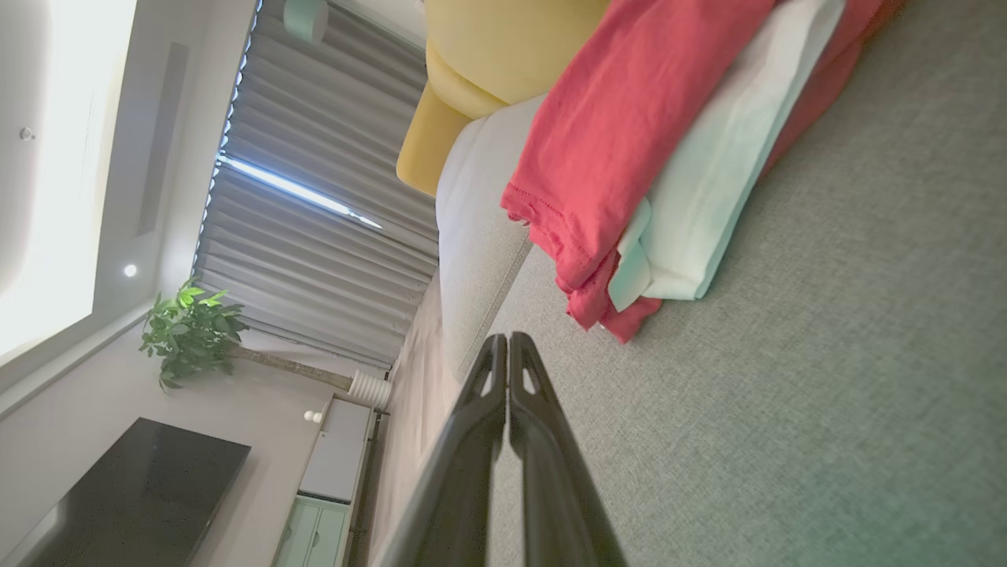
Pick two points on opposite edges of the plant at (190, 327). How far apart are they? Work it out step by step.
True size ~ 66.7 cm
Edges: (180, 288), (202, 369)
Apparent size = sqrt((202 - 180)**2 + (369 - 288)**2) = 84 px
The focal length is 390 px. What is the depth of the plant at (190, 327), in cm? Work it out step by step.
Distance from the camera = focal length * true size / apparent size = 390 * 66.7 / 84 = 309.7 cm
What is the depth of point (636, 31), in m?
0.183
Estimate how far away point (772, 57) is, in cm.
13.8
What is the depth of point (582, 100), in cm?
20.9
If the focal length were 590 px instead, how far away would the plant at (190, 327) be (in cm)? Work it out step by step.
Distance from the camera = focal length * true size / apparent size = 590 * 66.7 / 84 = 468.5 cm
